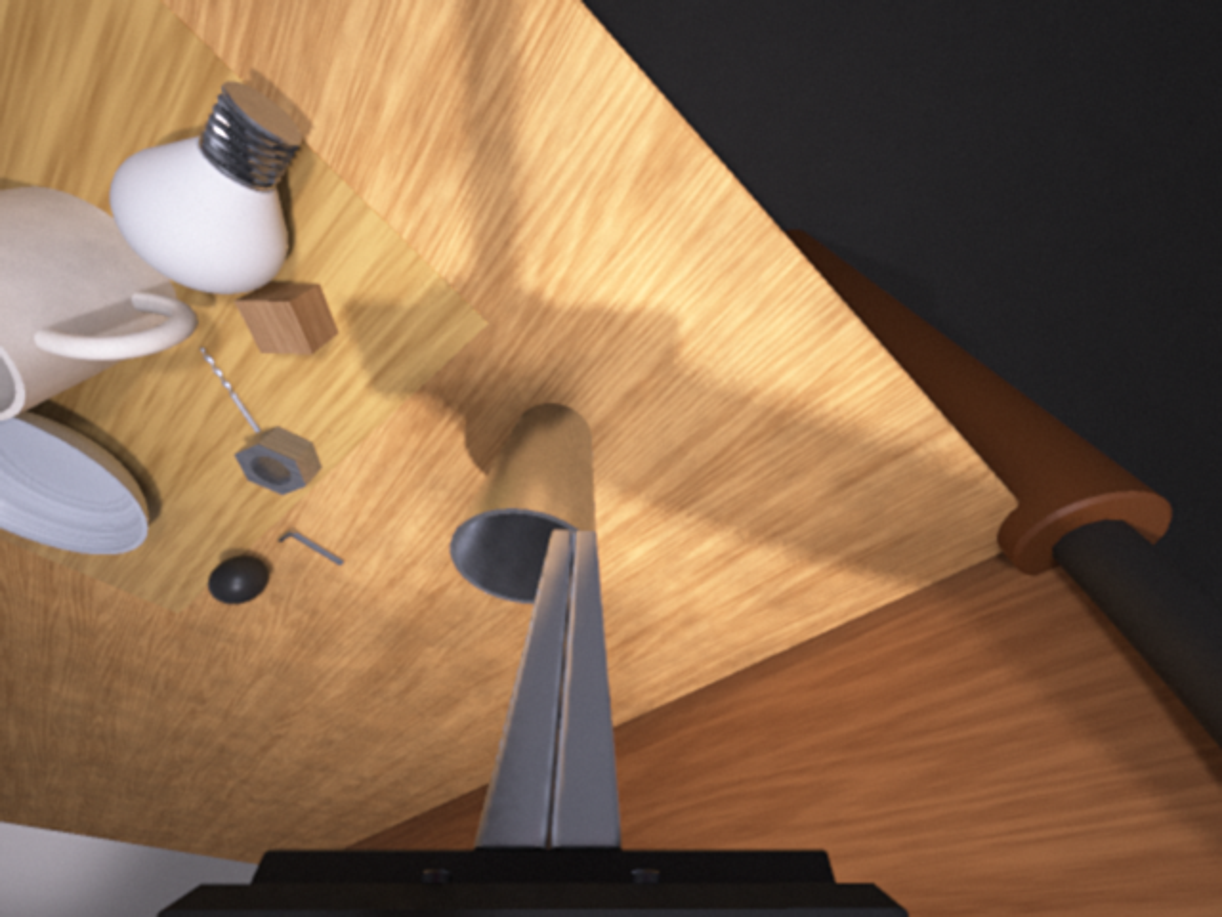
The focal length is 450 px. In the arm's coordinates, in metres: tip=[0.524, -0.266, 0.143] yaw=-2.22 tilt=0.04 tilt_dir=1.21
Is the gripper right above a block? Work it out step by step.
Block: pixel (287, 318)
Going straight down, the gripper lands at: (599, 356)
Offset right in the picture: about -0.152 m
Offset up in the picture: about 0.030 m
Picture right, in the arm's axes = (cos(yaw), sin(yaw)) = (cos(-2.22), sin(-2.22)) = (-0.605, -0.797)
Picture up, in the arm's axes = (-sin(yaw), cos(yaw)) = (0.797, -0.605)
Move = offset right * picture right + offset up * picture up = -0.152 * (-0.605, -0.797) + 0.030 * (0.797, -0.605) = (0.116, 0.103) m
Target = tip + move = (0.524, -0.266) + (0.116, 0.103) = (0.640, -0.163) m
Distance to move = sqrt(0.116^2 + 0.103^2) = 0.155 m
Lined up (within 0.02 m)? 0.155 >= 0.02, so no
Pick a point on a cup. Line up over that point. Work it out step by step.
Cup: pixel (533, 486)
Going straight down, the gripper lands at: (599, 356)
Offset right in the picture: about -0.025 m
Offset up in the picture: about -0.023 m
Picture right, in the arm's axes = (cos(yaw), sin(yaw)) = (cos(-2.22), sin(-2.22)) = (-0.605, -0.797)
Picture up, in the arm's axes = (-sin(yaw), cos(yaw)) = (0.797, -0.605)
Move = offset right * picture right + offset up * picture up = -0.025 * (-0.605, -0.797) + (-0.023) * (0.797, -0.605) = (-0.003, 0.034) m
Target = tip + move = (0.524, -0.266) + (-0.003, 0.034) = (0.521, -0.232) m
Distance to move = sqrt((-0.003)^2 + 0.034^2) = 0.034 m
Lined up to begin with (within 0.02 m)? 0.034 >= 0.02, so no
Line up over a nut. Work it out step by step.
Nut: pixel (283, 449)
Going straight down, the gripper lands at: (599, 356)
Offset right in the picture: about -0.203 m
Offset up in the picture: about -0.062 m
Picture right, in the arm's axes = (cos(yaw), sin(yaw)) = (cos(-2.22), sin(-2.22)) = (-0.605, -0.797)
Picture up, in the arm's axes = (-sin(yaw), cos(yaw)) = (0.797, -0.605)
Move = offset right * picture right + offset up * picture up = -0.203 * (-0.605, -0.797) + (-0.062) * (0.797, -0.605) = (0.073, 0.199) m
Target = tip + move = (0.524, -0.266) + (0.073, 0.199) = (0.597, -0.067) m
Distance to move = sqrt(0.073^2 + 0.199^2) = 0.212 m
Lined up to begin with (within 0.02 m)? 0.212 >= 0.02, so no
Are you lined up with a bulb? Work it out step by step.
Bulb: pixel (212, 197)
Going straight down, the gripper lands at: (599, 356)
Offset right in the picture: about -0.145 m
Offset up in the picture: about 0.084 m
Picture right, in the arm's axes = (cos(yaw), sin(yaw)) = (cos(-2.22), sin(-2.22)) = (-0.605, -0.797)
Picture up, in the arm's axes = (-sin(yaw), cos(yaw)) = (0.797, -0.605)
Move = offset right * picture right + offset up * picture up = -0.145 * (-0.605, -0.797) + 0.084 * (0.797, -0.605) = (0.155, 0.065) m
Target = tip + move = (0.524, -0.266) + (0.155, 0.065) = (0.679, -0.201) m
Distance to move = sqrt(0.155^2 + 0.065^2) = 0.168 m
Lined up (within 0.02 m)? 0.168 >= 0.02, so no
